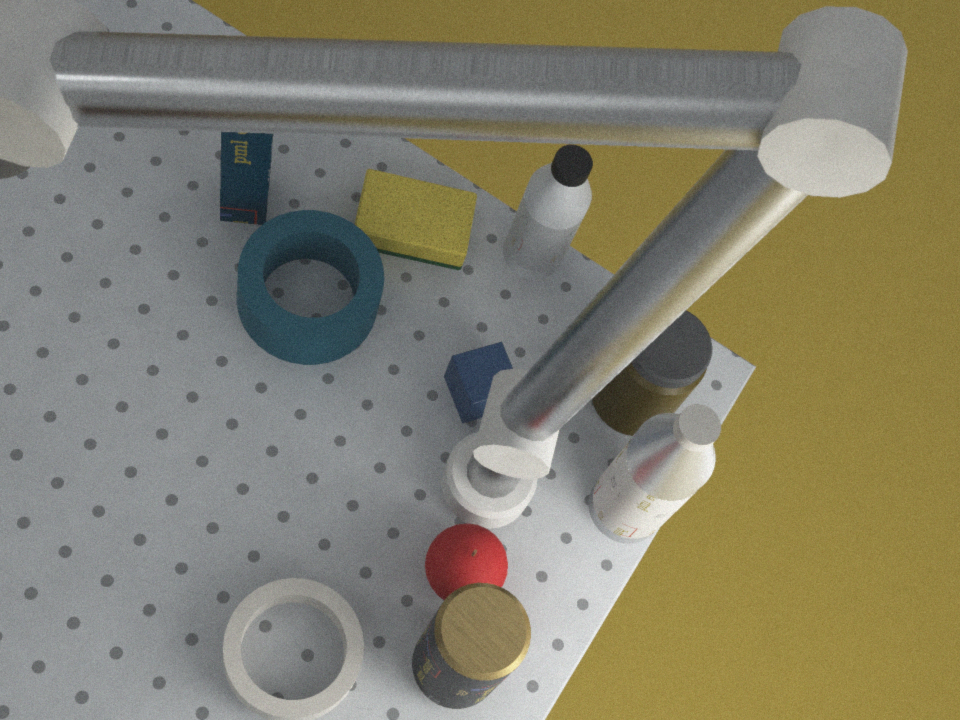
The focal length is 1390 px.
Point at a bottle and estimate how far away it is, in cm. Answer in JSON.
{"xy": [655, 474], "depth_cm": 97.7}
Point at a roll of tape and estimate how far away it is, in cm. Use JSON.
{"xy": [322, 246], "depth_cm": 112.7}
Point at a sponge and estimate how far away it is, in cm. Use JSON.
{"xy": [416, 218], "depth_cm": 114.9}
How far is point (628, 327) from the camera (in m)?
0.766
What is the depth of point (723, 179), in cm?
64.0
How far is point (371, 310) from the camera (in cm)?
108.8
